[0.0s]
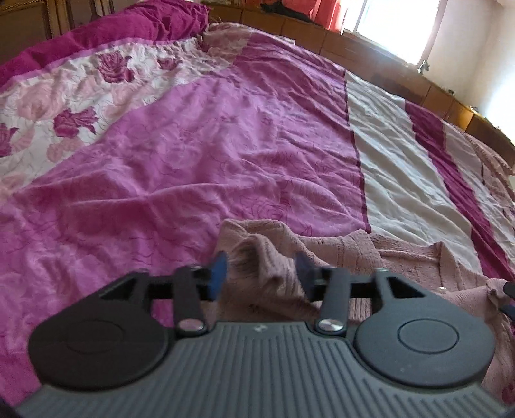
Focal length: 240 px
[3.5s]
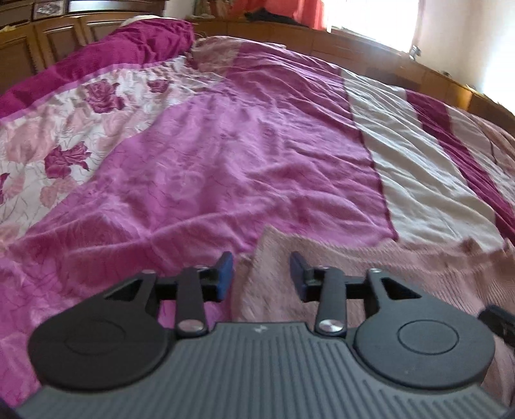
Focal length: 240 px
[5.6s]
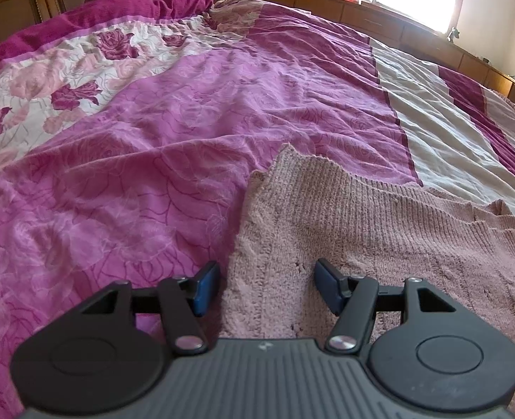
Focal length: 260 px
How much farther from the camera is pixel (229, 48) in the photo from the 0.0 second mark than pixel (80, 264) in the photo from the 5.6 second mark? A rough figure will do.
0.71 meters
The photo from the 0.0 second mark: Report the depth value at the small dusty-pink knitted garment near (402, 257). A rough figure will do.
0.27 meters
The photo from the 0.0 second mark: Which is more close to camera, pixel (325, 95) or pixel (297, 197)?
pixel (297, 197)
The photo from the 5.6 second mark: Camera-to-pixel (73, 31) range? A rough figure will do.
0.36 meters
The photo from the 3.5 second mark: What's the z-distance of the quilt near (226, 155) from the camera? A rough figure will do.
0.33 meters
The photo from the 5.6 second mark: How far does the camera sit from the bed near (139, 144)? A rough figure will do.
0.23 meters
